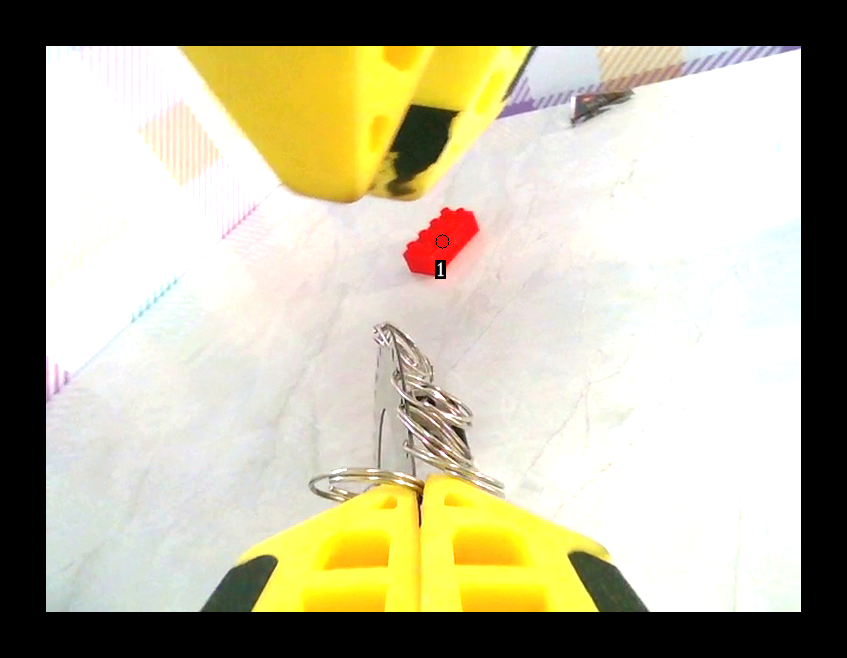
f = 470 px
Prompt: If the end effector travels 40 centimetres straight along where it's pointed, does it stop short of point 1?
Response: Nope.

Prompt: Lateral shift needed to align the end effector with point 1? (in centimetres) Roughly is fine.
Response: 2 centimetres right.

